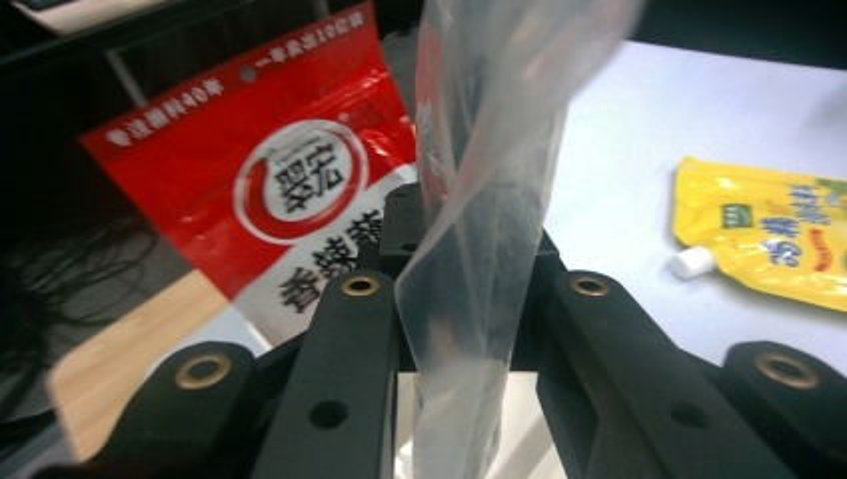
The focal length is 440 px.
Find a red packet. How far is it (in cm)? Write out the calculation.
Position in the image: (260, 160)
Opposite edges: (176, 242), (408, 118)
Span in the image = √((408 - 176)² + (242 - 118)²) = 263 px
Real span ≈ 15.2 cm
Distance = focal length × real span / span in the image = 440 × 15.2 / 263 = 25.4 cm
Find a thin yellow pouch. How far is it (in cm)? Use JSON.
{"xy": [760, 220], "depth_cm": 33.3}
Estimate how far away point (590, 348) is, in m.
0.063
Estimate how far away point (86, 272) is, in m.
1.405
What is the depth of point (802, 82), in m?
0.506
